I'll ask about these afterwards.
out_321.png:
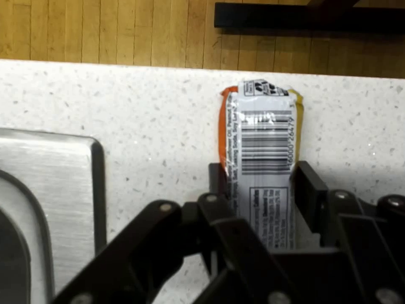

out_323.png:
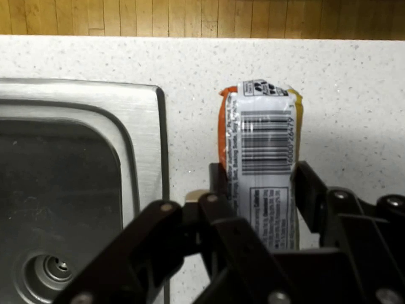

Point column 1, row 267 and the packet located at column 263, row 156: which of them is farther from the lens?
Of the pair point column 1, row 267 and the packet located at column 263, row 156, the one farther out is point column 1, row 267.
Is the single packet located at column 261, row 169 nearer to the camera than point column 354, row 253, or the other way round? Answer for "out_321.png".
Between point column 354, row 253 and the single packet located at column 261, row 169, the lens is nearest to point column 354, row 253.
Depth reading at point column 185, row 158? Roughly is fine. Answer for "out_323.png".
Looking through the camera, point column 185, row 158 is about 300 millimetres away.
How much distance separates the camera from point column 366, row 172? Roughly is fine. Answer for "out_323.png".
From where the picture was taken, point column 366, row 172 is about 289 millimetres away.
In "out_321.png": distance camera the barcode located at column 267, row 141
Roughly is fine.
Measured from the camera, the barcode located at column 267, row 141 is 161 millimetres away.
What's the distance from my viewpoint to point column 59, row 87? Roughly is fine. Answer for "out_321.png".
Point column 59, row 87 is at a depth of 180 millimetres.
